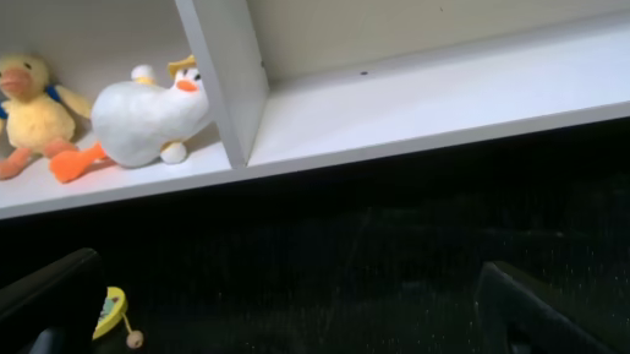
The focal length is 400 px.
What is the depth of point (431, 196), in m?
0.37
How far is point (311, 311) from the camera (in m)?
0.29
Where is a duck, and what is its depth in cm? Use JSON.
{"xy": [32, 114], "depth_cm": 41.9}
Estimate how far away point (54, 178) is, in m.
0.38
